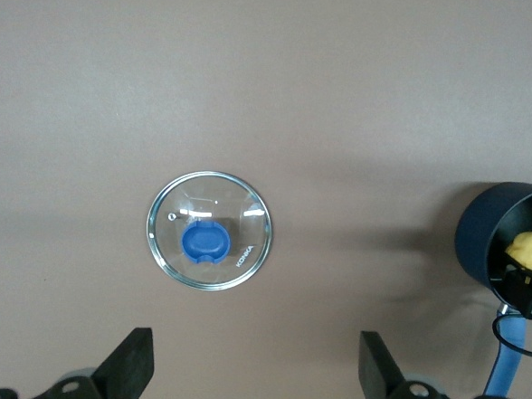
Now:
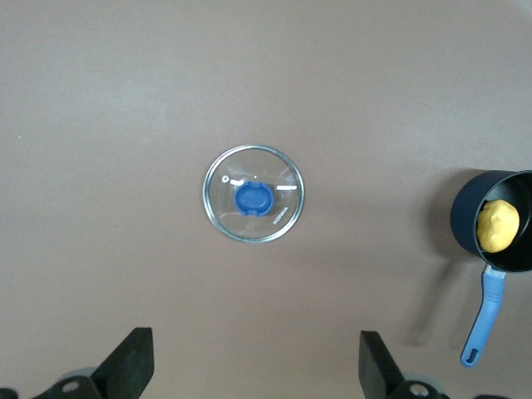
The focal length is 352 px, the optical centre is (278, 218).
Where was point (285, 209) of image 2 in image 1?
[249, 248]
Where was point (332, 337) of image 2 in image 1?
[320, 389]
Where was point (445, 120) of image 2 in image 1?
[443, 124]
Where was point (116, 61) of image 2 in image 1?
[19, 77]
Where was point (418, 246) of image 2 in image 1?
[417, 279]
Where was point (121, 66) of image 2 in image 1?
[27, 83]
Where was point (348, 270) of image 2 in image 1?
[334, 312]
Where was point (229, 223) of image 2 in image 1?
[182, 269]
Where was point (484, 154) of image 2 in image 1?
[494, 162]
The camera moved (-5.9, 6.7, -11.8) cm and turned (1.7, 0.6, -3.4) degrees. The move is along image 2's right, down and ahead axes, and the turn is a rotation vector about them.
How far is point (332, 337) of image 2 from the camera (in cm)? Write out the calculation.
Same point in image 1: (320, 389)
Lens distortion: small
Corrected for the turn = (320, 389) rotated by (-1.7, -0.6, 3.4) degrees = (306, 404)
Disparity in y = 404 - 337 = 67 px
Pixels from centre = 404 - 218 = 186 px
Depth = (focal length × move down - pixels from centre × move ahead) / disparity = (352 × 6.7 - 186 × (-11.8)) / 67 = (2358.4 - (-2194.8)) / 67 = 4553.2 / 67 = 68.0 cm
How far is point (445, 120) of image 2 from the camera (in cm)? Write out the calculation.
Same point in image 1: (443, 124)
Lens distortion: small
Corrected for the turn = (443, 124) rotated by (-1.7, -0.6, 3.4) degrees = (442, 145)
Disparity in y = 145 - 120 = 25 px
Pixels from centre = 145 - 218 = -73 px
Depth = (focal length × move down - pixels from centre × move ahead) / disparity = (352 × 6.7 - (-73) × (-11.8)) / 25 = (2358.4 - 861.4) / 25 = 1497 / 25 = 59.9 cm
